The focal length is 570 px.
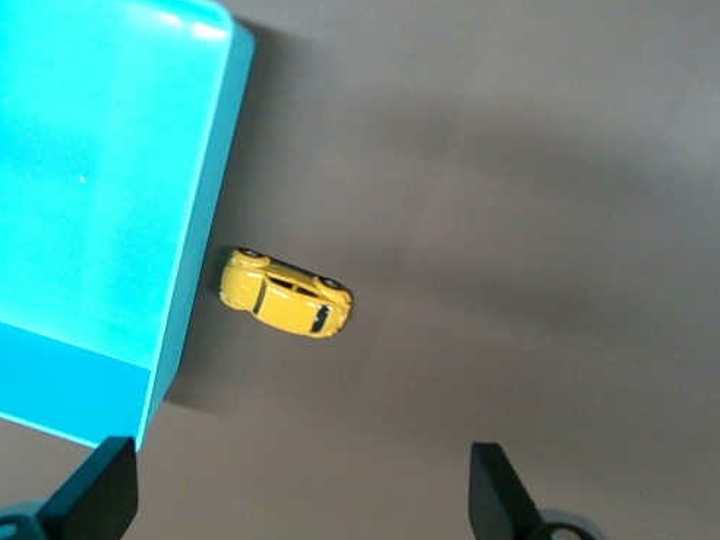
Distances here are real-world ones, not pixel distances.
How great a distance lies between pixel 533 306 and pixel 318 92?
0.241 m

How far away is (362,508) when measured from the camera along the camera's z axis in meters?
0.545

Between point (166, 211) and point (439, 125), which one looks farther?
point (166, 211)

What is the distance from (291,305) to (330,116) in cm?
14.7

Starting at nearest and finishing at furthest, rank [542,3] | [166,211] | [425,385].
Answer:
[542,3], [166,211], [425,385]

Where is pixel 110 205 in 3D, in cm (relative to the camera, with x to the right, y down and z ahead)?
(-20.6, -5.3, 45.8)

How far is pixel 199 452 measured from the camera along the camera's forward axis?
21.03 inches

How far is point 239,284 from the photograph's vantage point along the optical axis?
0.450 metres

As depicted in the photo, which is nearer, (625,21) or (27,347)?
(625,21)

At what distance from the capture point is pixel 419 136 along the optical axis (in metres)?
0.427

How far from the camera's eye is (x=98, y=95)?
429 mm

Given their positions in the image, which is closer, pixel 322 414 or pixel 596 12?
pixel 596 12

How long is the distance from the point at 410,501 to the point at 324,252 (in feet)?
0.840

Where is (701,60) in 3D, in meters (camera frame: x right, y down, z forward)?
(0.239, -0.147, 0.400)

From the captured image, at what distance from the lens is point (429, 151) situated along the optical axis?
430mm

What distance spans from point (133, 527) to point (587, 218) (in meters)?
0.521

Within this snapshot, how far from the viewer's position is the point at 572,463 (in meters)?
0.515

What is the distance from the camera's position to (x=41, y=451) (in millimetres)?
544

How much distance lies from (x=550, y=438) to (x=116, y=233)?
1.362ft

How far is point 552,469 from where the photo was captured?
518 mm

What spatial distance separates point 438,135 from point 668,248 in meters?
0.200

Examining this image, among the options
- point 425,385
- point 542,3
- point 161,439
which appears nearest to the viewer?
point 542,3

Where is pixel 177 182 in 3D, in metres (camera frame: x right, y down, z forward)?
(-0.146, -0.071, 0.449)
